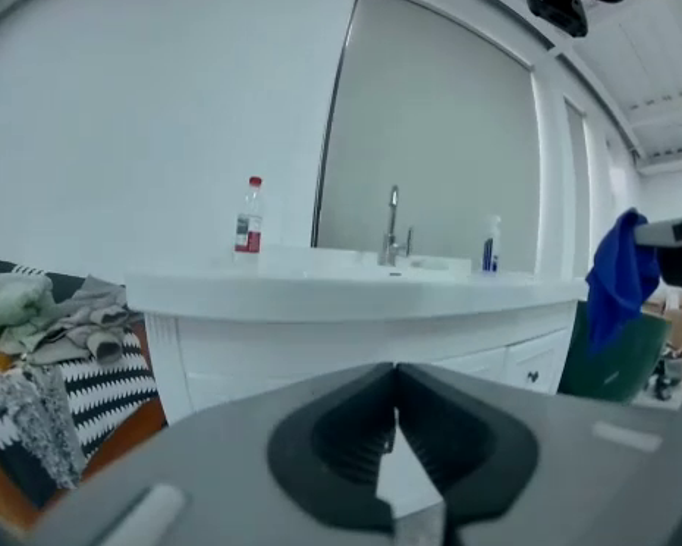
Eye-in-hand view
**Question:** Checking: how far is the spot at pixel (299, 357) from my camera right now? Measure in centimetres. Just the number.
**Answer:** 30.6

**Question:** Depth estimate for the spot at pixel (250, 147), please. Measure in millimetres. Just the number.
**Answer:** 682

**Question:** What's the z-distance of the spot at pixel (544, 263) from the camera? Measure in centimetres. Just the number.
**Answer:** 115.1

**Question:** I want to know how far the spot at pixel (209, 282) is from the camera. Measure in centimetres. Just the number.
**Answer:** 23.9

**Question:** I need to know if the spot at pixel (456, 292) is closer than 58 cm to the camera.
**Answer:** Yes

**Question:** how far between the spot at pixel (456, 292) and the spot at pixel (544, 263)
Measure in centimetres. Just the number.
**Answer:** 152.0

